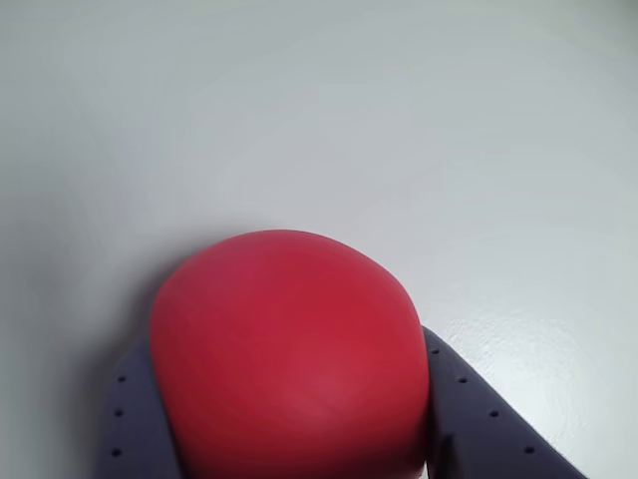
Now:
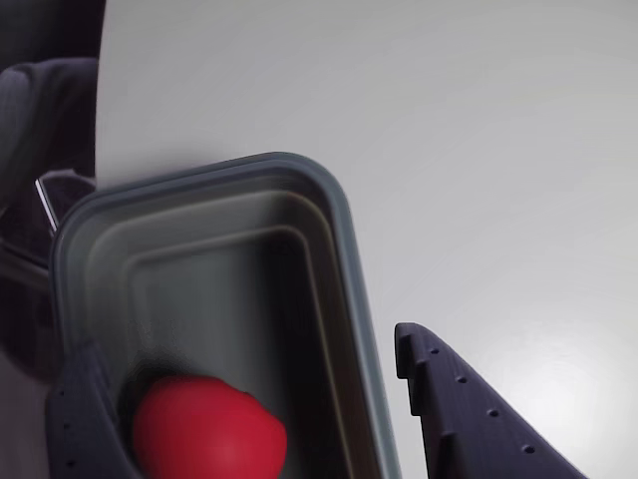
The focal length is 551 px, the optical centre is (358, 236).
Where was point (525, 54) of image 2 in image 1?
[105, 61]
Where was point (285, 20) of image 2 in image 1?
out of view
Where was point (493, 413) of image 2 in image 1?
on the gripper
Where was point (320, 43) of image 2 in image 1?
out of view
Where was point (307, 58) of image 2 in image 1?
out of view
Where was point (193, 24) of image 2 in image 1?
out of view
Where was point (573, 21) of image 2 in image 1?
out of view
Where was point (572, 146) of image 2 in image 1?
[184, 180]
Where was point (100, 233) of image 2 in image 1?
out of view
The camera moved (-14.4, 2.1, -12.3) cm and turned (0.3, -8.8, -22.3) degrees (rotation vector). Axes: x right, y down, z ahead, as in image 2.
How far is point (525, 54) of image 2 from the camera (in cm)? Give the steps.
In image 1: (105, 61)
Lens distortion: too large to triangulate
Depth ~ 31.7 cm
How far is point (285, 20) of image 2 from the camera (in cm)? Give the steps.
In image 1: out of view, so can't triangulate
Depth ~ 31.6 cm
